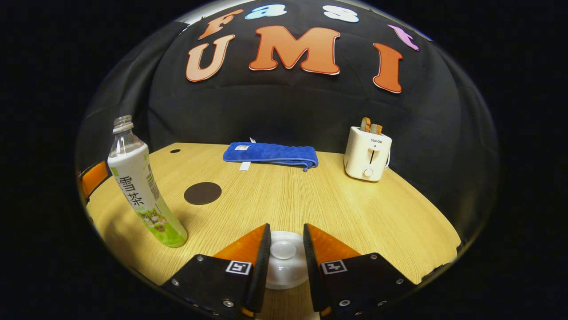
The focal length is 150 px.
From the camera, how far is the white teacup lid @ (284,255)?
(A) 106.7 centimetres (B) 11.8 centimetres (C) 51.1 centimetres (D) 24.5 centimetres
(B) 11.8 centimetres
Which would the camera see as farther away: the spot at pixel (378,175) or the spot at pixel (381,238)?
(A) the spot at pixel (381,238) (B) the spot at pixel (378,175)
(B) the spot at pixel (378,175)
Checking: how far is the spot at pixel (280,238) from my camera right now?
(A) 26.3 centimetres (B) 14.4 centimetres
(B) 14.4 centimetres
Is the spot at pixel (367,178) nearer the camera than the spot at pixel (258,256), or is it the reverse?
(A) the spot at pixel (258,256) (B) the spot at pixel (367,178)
(A) the spot at pixel (258,256)
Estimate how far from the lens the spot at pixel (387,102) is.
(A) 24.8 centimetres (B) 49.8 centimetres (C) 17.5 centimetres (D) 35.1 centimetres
(B) 49.8 centimetres
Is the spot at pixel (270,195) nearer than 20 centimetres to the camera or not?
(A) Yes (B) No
(B) No
